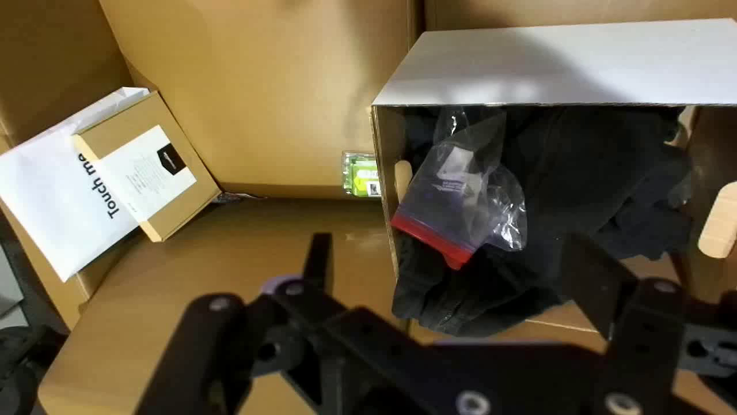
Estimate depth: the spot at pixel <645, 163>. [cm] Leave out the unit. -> 41.4
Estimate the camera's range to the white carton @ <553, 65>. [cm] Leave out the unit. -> 47.1
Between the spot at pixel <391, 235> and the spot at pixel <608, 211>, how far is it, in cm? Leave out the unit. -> 25.8
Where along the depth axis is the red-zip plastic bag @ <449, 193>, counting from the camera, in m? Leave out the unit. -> 0.440
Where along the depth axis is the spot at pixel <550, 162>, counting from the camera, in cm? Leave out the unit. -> 49.7
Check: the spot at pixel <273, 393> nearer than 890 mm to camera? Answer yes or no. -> yes
